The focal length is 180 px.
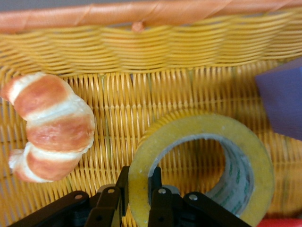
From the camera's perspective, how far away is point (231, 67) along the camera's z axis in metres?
0.18

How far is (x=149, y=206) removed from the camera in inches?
5.43

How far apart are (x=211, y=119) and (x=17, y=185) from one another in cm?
19.9

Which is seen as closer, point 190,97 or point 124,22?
point 124,22

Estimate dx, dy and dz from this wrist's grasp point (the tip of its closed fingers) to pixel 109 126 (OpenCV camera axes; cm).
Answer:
(-3.5, -5.1, 2.6)

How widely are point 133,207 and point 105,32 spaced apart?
13.1cm

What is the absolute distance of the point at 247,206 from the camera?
13.6 centimetres

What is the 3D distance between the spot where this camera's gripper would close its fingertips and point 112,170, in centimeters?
4.6

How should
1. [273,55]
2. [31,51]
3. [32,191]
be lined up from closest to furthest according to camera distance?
1. [31,51]
2. [273,55]
3. [32,191]

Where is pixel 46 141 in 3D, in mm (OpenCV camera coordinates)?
(-83, 20, 143)

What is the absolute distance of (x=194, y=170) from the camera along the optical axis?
0.641 ft

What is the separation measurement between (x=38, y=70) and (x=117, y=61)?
76mm

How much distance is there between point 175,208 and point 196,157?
0.309 feet

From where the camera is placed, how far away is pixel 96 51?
0.15 metres

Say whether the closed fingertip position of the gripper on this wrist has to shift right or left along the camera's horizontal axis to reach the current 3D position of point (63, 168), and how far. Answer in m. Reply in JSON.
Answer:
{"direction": "left", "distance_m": 0.066}

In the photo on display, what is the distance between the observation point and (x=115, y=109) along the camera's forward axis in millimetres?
188

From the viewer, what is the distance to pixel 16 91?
0.15 m

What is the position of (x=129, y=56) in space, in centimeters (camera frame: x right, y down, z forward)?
(-2.0, -5.1, 15.7)

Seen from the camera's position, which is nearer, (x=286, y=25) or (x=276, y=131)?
(x=286, y=25)

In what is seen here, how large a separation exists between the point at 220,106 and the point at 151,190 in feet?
0.36

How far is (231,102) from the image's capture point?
0.609 feet

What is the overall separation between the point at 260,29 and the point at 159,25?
0.07 meters

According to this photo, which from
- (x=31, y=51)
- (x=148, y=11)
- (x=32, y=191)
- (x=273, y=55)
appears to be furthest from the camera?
(x=32, y=191)

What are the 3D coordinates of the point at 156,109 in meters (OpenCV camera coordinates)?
(0.005, -0.007, 0.189)

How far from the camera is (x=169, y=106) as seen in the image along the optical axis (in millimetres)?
187

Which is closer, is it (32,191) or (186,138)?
(186,138)

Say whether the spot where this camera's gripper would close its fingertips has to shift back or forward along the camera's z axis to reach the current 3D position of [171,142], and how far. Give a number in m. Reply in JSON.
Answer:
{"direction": "back", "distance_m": 0.031}
